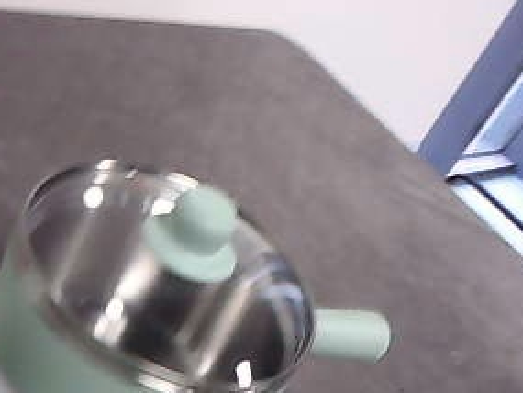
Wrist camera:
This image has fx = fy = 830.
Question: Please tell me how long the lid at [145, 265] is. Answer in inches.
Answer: It comes to about 6.0 in.

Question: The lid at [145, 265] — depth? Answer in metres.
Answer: Its depth is about 0.393 m.

